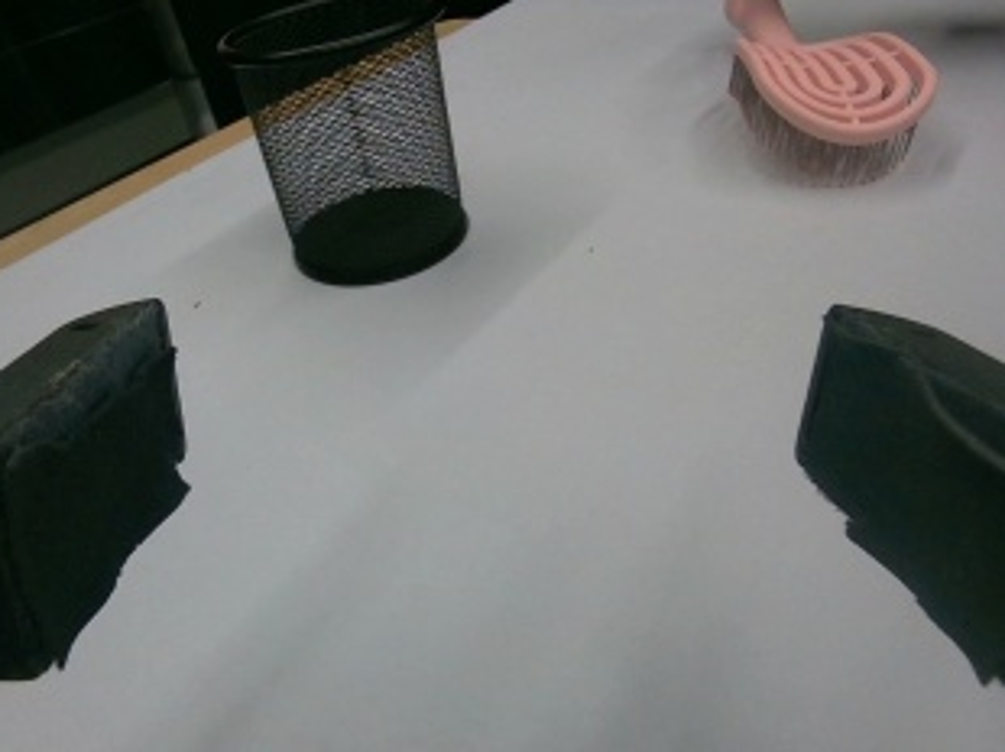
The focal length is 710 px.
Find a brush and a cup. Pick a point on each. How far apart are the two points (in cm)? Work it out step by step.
Brush: pixel (838, 82), depth ≈ 30.3 cm
Cup: pixel (351, 128), depth ≈ 26.6 cm
Difference in the image plane ≈ 20.8 cm
Depth difference = 30.3 − 26.6 = 3.7 cm
Straight-line distance = √(difference in the image plane² + depth difference²) = √(20.8² + 3.7²) = 21.1 cm
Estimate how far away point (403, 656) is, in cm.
16.7
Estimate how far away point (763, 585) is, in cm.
16.6
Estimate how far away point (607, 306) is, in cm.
26.5
